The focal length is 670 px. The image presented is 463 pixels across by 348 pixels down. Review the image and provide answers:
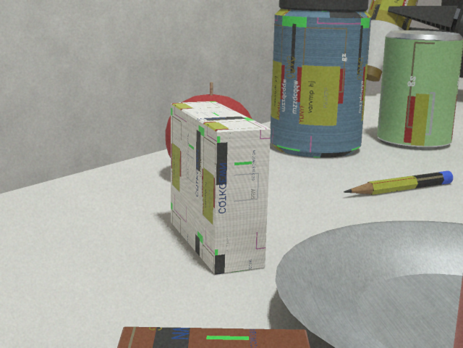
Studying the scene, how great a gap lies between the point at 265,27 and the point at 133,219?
2.306ft

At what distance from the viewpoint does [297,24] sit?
58.1 cm

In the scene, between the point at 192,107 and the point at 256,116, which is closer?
the point at 192,107

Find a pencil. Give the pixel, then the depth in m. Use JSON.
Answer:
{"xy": [403, 183], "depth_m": 0.511}

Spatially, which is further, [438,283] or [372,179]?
[372,179]

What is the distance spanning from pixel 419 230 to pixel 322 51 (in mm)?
243

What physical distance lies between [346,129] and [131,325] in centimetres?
35.5

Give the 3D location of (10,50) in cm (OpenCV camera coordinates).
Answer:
(-23.1, -12.9, 69.5)

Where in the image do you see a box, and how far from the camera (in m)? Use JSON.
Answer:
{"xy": [220, 184], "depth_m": 0.344}

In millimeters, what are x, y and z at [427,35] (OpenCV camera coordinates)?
(182, -128, 620)

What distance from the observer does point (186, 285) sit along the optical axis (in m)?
0.344

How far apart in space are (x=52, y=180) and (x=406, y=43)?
0.348 meters

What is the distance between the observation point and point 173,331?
0.817 ft

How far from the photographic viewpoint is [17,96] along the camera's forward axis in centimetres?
71.3

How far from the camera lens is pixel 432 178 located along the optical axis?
1.720 ft

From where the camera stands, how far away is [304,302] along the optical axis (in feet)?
0.958

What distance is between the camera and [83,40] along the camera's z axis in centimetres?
77.3

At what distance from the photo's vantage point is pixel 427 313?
312 millimetres

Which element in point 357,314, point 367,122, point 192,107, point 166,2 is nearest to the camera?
point 357,314
